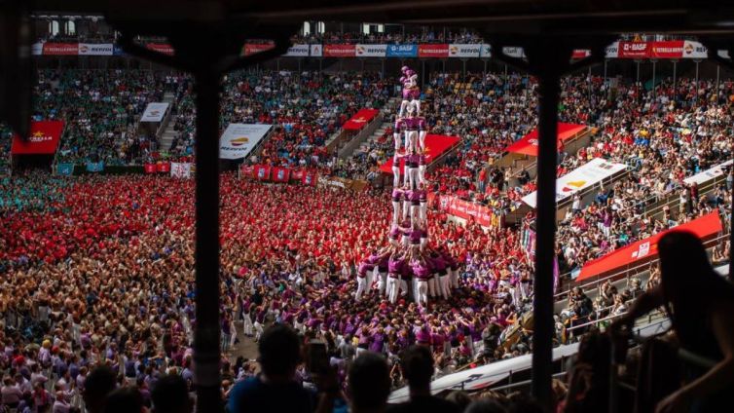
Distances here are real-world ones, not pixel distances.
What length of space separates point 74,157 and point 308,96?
16.0m

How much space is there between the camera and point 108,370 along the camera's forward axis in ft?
17.1

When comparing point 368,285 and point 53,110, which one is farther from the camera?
point 53,110

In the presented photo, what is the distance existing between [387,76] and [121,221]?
29080 mm

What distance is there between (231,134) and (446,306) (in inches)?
1377

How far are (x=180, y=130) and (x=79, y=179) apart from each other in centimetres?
1102

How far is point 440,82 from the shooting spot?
5406 centimetres

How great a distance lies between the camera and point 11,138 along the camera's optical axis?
55375mm

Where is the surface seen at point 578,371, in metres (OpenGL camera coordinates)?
(1.13, -0.88, -4.47)

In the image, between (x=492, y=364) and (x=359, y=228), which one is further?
(x=359, y=228)

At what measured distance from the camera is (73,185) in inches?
1748

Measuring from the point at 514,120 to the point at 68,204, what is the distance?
74.8 ft

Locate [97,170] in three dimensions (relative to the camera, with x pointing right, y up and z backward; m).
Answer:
(-16.88, 2.23, -52.75)

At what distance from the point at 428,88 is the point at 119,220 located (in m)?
24.9

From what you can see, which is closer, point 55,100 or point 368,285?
point 368,285

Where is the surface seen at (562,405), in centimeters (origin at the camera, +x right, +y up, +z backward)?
(114, -116, -491)

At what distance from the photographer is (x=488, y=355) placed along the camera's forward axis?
643 inches

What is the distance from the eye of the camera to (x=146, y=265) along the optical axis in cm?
2488

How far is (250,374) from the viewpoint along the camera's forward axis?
49.1ft

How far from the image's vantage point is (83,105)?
60719 millimetres

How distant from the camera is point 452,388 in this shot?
1230 centimetres

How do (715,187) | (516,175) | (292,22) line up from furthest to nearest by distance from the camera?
(516,175) → (715,187) → (292,22)

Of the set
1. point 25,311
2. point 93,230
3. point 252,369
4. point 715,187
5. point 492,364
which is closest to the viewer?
point 492,364
